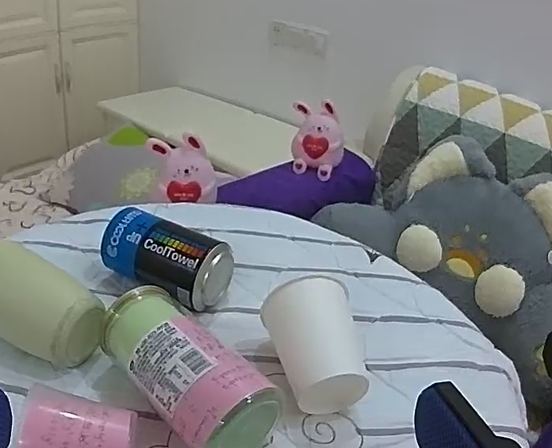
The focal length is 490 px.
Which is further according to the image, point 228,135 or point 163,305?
point 228,135

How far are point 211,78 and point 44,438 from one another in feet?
5.726

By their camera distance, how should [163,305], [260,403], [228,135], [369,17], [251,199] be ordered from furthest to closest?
[228,135]
[369,17]
[251,199]
[163,305]
[260,403]

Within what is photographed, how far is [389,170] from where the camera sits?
43.19 inches

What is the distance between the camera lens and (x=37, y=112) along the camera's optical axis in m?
1.868

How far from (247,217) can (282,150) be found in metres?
0.890

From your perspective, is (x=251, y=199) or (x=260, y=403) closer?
(x=260, y=403)

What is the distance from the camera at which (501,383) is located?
37.7 cm

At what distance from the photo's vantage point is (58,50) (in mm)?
1825

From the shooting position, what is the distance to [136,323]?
316 mm

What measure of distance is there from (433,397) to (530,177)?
2.967ft

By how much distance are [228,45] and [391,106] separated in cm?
82.6

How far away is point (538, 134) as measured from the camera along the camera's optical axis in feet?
3.029

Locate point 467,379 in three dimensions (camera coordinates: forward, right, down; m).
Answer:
(0.373, 0.164, 0.126)

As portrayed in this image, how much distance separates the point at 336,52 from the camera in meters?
1.402

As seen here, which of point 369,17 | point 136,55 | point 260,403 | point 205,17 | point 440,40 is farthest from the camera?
point 136,55

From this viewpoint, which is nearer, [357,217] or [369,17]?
[357,217]

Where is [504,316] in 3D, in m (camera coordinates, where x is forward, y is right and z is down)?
(0.790, 0.410, 0.157)

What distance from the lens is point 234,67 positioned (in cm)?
172.3

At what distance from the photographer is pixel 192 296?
398mm

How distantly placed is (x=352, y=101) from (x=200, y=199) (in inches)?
30.99

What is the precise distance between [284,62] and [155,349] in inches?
55.34

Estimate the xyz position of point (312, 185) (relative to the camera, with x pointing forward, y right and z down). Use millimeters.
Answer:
(1005, 75, -80)
